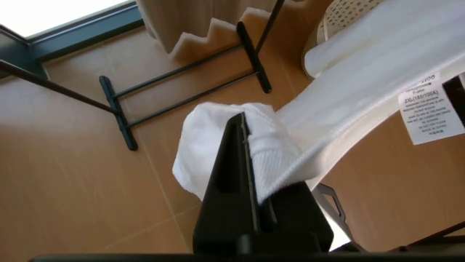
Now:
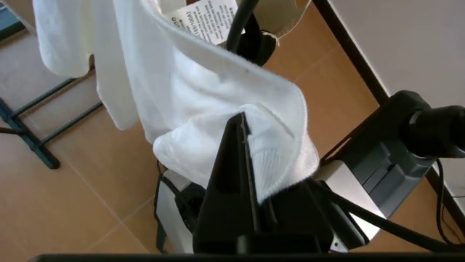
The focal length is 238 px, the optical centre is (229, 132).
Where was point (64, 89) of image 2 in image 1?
[158, 83]
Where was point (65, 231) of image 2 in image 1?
[126, 209]
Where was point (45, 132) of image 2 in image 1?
[133, 116]
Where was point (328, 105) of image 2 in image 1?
[414, 157]
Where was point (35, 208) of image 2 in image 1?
[109, 180]
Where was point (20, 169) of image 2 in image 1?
[107, 143]
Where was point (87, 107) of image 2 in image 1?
[172, 102]
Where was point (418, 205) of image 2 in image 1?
out of view
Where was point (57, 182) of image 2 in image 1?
[131, 162]
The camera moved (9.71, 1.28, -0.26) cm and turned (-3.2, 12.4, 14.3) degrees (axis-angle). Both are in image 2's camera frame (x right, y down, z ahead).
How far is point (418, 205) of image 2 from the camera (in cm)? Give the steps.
Match in image 1: out of view, so can't triangulate
Estimated depth ≈ 174.3 cm
